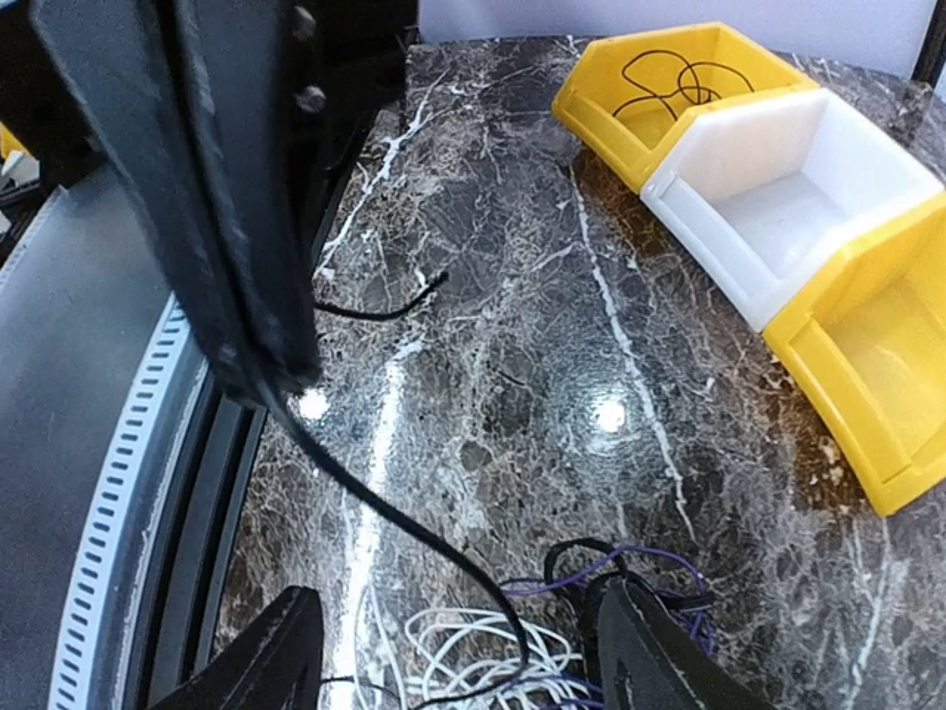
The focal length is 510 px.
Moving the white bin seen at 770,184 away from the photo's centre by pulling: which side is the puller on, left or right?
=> right
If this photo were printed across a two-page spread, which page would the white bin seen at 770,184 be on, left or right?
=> right
